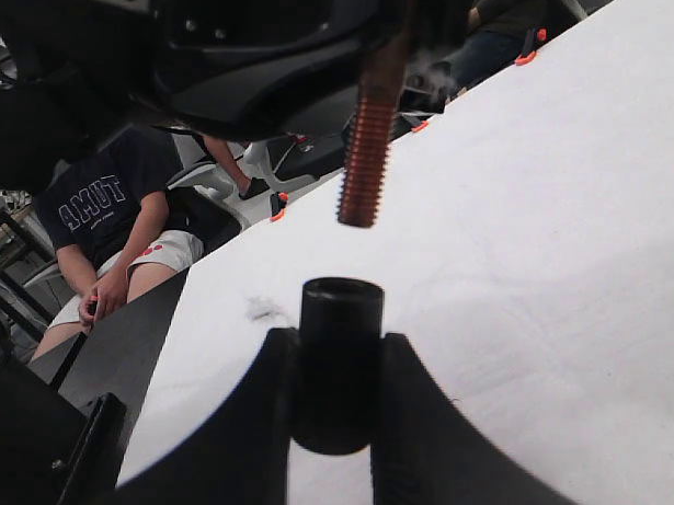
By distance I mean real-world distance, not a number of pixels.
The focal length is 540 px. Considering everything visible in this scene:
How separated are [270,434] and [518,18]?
56.82 inches

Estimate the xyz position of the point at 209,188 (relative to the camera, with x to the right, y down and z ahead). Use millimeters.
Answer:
(-438, -219, 1847)

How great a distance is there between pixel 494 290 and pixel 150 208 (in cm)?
143.0

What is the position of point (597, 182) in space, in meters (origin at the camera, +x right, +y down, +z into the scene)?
(0.164, -0.044, 0.341)

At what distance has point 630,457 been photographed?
0.209 m

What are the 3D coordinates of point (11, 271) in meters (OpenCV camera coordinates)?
(-1.433, 0.081, 2.390)

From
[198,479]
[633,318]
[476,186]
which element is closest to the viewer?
[198,479]

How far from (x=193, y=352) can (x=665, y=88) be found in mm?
430

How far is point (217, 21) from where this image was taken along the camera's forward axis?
0.107m

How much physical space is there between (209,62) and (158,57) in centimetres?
1.4

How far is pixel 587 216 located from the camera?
32.2cm

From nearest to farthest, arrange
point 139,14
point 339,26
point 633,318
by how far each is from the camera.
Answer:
point 339,26, point 139,14, point 633,318

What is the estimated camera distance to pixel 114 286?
1.418 m

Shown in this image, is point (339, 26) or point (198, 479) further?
point (339, 26)

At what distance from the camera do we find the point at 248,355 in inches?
17.03

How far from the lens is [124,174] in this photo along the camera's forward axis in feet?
5.315

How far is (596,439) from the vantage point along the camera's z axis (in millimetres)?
221

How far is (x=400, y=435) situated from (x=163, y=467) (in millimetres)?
44

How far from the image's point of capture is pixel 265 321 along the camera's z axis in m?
0.459

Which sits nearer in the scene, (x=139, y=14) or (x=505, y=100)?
(x=139, y=14)

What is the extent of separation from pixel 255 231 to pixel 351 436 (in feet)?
1.775

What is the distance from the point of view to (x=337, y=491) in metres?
0.279
